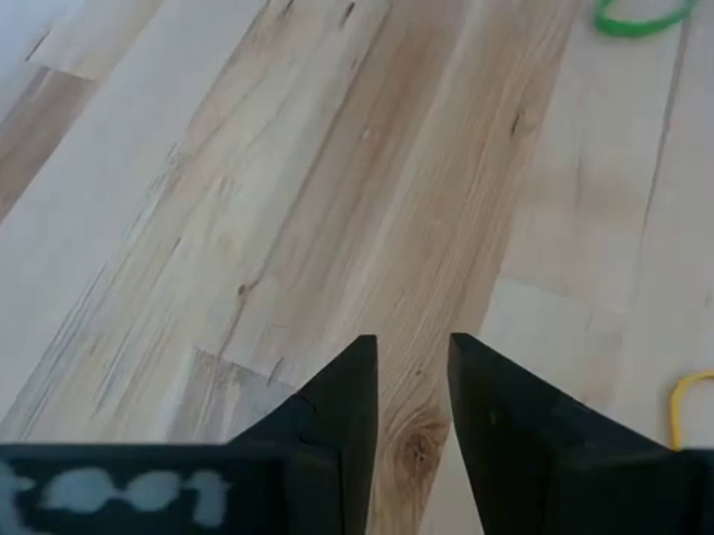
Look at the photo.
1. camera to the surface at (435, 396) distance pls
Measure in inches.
Approx. 5.9 inches
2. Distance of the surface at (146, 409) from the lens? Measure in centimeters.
Approx. 15.2 centimeters
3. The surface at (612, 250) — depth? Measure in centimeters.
Approx. 16.4 centimeters
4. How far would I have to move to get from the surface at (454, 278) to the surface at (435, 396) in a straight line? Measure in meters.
Approx. 0.040 meters
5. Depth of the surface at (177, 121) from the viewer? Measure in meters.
Approx. 0.194 meters
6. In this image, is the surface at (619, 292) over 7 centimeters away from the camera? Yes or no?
Yes
